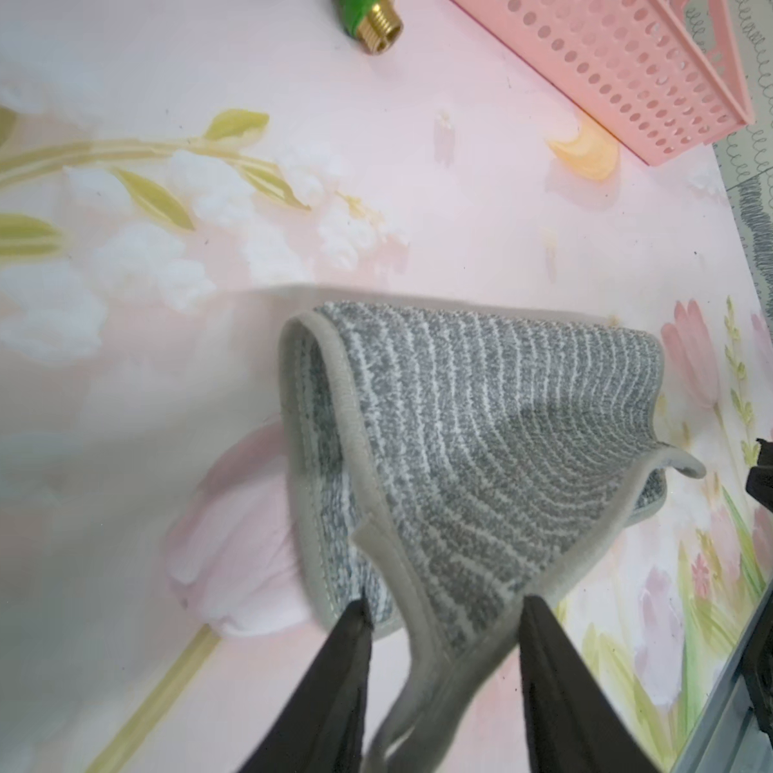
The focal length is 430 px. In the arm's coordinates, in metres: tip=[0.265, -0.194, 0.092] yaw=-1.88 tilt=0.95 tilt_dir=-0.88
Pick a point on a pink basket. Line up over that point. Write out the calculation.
Pink basket: pixel (615, 52)
Going straight down, the gripper lands at: (313, 580)
Gap right in the picture ≈ 0.175 m
Gap up in the picture ≈ 0.316 m
Picture right, in the arm's axes = (cos(yaw), sin(yaw)) = (cos(-1.88), sin(-1.88)) = (-0.304, -0.953)
Picture up, in the arm's axes = (-sin(yaw), cos(yaw)) = (0.953, -0.304)
Move = gap right × picture right + gap up × picture up = 0.175 × (-0.304, -0.953) + 0.316 × (0.953, -0.304) = (0.248, -0.263) m
Target = tip + move = (0.265, -0.194) + (0.248, -0.263) = (0.513, -0.457) m
Length of the move = √(0.248² + (-0.263)²) = 0.361 m
Lined up before moving (within 0.02 m)? 0.361 ≥ 0.02, so no
